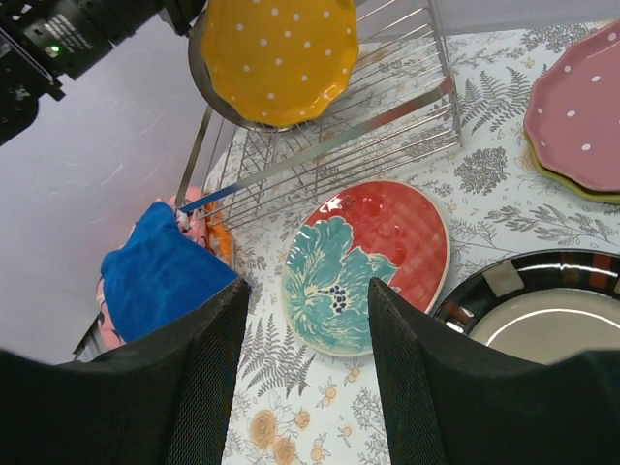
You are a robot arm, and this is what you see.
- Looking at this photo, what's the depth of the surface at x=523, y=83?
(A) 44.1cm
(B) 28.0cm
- A
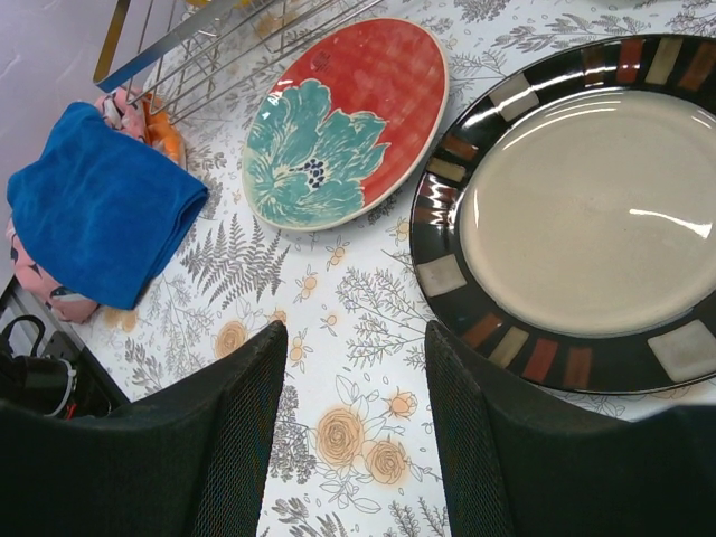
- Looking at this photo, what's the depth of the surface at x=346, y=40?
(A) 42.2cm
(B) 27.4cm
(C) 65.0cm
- A
